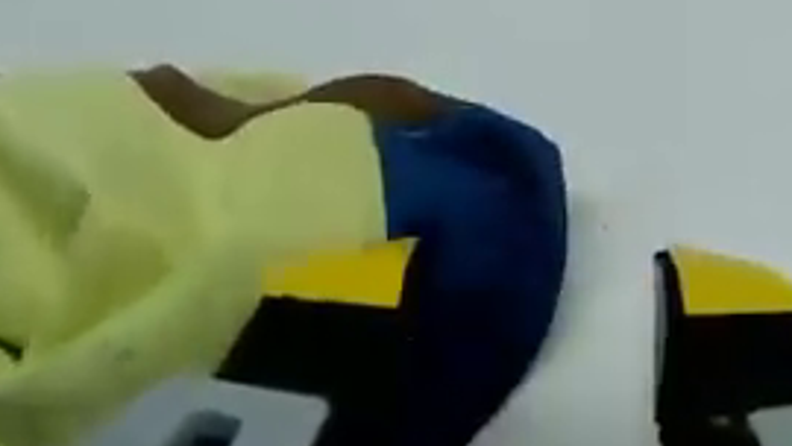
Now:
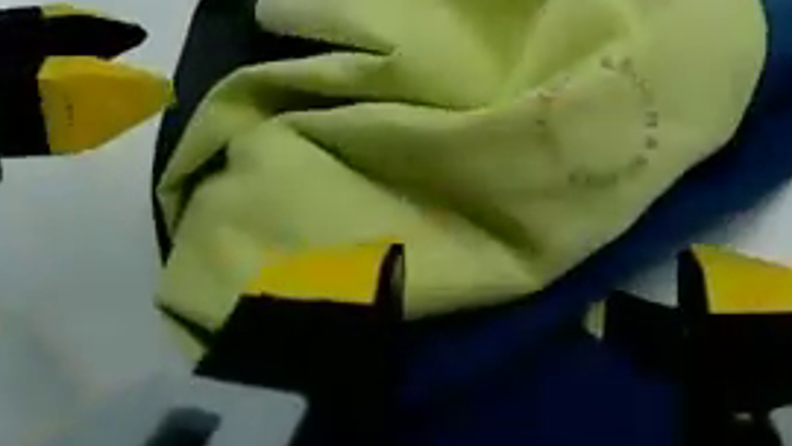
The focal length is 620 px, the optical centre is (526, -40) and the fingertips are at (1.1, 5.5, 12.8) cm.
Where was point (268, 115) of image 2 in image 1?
out of view
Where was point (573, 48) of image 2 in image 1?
[109, 295]
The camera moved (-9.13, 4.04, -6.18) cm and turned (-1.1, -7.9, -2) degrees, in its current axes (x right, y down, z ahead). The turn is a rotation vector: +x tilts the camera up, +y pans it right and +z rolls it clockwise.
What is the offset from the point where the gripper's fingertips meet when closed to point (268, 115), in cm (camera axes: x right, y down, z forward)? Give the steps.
In image 1: out of view, so can't triangulate
Depth ≈ 17.1 cm
Right of the camera ≈ -7.8 cm
Down from the camera ≈ 4.7 cm
From the fingertips = (right, down, depth) - fingertips = (-7.8, 4.7, 17.1) - (1.1, 5.5, 12.8) = (-8.9, -0.8, 4.3) cm
Between the fingers? no
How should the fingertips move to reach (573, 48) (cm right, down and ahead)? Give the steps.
In image 1: (109, 295)
Lens distortion: too large to triangulate
Depth ≈ 16.7 cm
Right of the camera = (x - centre x) * depth / focal length = (573 - 526) * 16.7 / 620 = 1.3 cm
Down from the camera = (y - centre y) * depth / focal length = (48 - (-40)) * 16.7 / 620 = 2.4 cm
From the fingertips = (right, down, depth) - fingertips = (1.3, 2.4, 16.7) - (1.1, 5.5, 12.8) = (0.2, -3.1, 3.9) cm
Between the fingers? no
